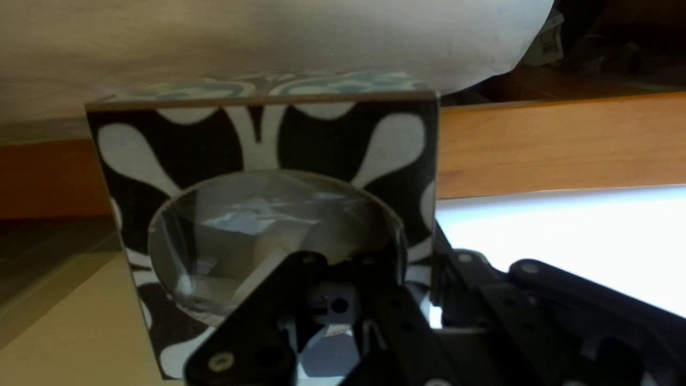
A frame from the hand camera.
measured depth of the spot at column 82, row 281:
0.328 m
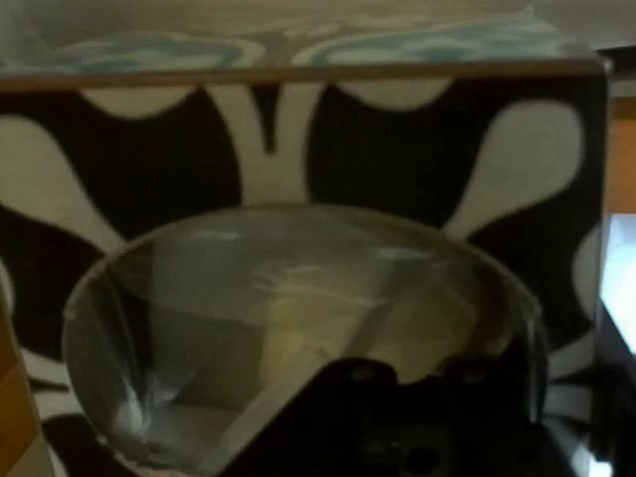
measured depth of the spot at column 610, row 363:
0.128 m
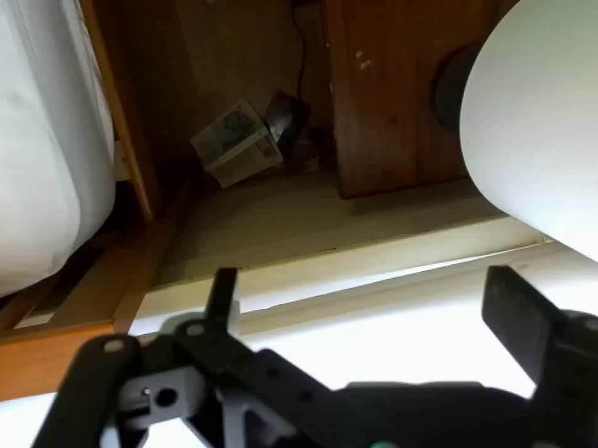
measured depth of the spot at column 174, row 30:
1.184 m
